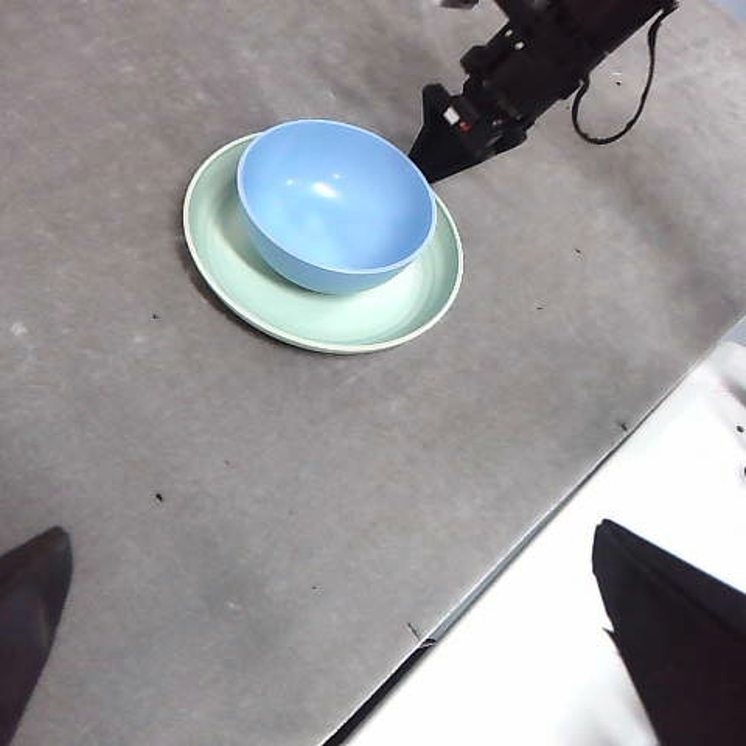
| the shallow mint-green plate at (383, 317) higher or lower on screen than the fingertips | higher |
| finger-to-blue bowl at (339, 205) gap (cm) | 43.6 |
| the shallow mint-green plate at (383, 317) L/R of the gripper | right |
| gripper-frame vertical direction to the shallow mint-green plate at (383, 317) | down |
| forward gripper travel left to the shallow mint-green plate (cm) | 36.8 |
